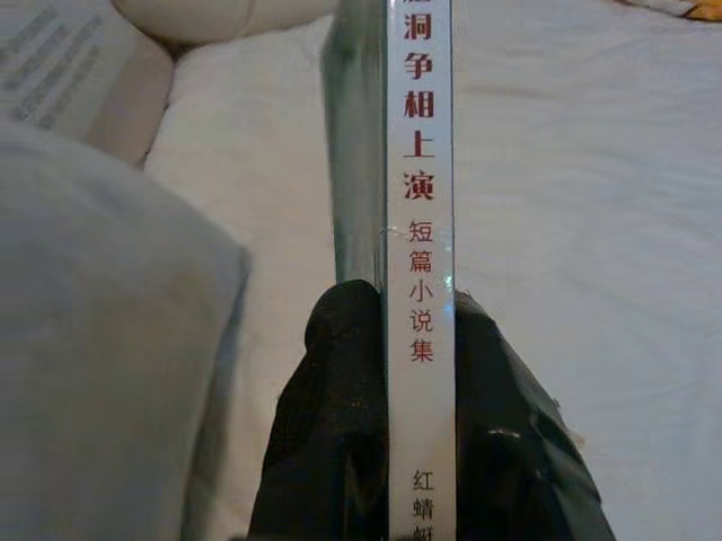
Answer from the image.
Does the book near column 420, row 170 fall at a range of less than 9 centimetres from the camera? Yes
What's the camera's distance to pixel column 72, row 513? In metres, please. Its depth is about 0.172 metres.
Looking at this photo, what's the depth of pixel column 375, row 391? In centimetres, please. The depth is 6.3 centimetres.
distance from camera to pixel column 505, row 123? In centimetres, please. Close to 51.3 centimetres.
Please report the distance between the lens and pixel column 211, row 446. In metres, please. The depth is 0.289 metres.
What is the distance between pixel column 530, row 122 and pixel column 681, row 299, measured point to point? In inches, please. 10.7 inches or so.
